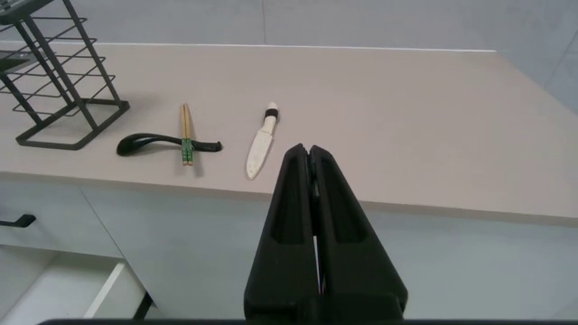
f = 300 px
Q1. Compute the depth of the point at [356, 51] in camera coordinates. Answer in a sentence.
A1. It's about 33.1in away.

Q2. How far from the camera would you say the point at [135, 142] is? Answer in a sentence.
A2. The depth is 17.8in.

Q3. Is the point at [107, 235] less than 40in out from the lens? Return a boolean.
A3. True

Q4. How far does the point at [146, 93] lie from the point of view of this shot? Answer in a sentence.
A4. Its depth is about 25.0in.

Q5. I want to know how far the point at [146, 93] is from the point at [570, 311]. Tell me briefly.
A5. Roughly 35.9in in a straight line.

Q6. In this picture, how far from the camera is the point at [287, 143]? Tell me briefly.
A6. 19.0in from the camera.

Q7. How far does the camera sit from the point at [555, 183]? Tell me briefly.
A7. Around 15.9in.

